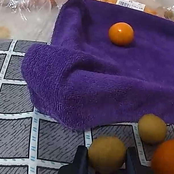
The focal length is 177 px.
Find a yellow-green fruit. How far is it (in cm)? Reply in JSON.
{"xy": [106, 159], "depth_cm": 10.7}
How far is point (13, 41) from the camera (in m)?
0.173
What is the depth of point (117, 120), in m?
0.143
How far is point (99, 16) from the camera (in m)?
0.257
